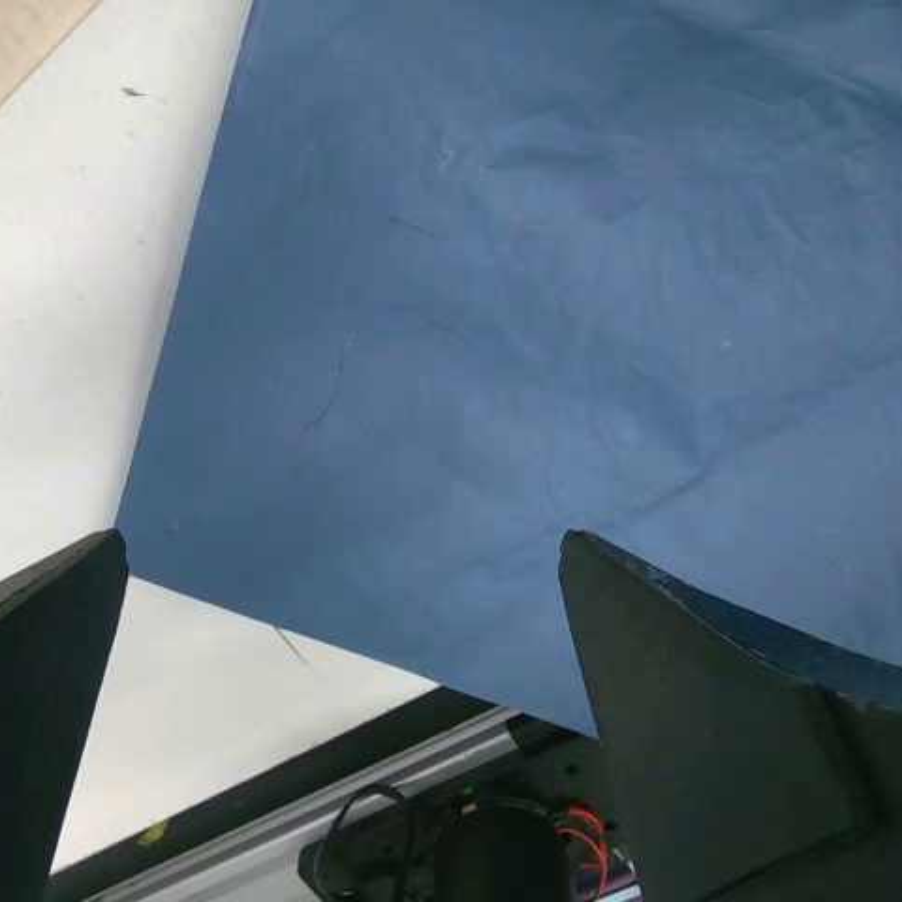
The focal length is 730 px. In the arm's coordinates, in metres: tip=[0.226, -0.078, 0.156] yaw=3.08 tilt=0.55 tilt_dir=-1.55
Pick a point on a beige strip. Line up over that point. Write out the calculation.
Beige strip: pixel (12, 36)
Going straight down, the gripper lands at: (375, 397)
Gap right in the image: about -0.123 m
Gap up in the image: about 0.127 m
Image right, in the arm's axes = (cos(yaw), sin(yaw)) = (cos(3.08), sin(3.08)) = (-0.998, 0.062)
Image up, in the arm's axes = (-sin(yaw), cos(yaw)) = (-0.062, -0.998)
Move = gap right * image right + gap up * image up = -0.123 * (-0.998, 0.062) + 0.127 * (-0.062, -0.998) = (0.115, -0.134) m
Goal = tip + move = (0.226, -0.078) + (0.115, -0.134) = (0.341, -0.212) m
Length of the move = sqrt(0.115^2 + (-0.134)^2) = 0.177 m
Lined up before moving (within 0.02 m)? 0.177 >= 0.02, so no
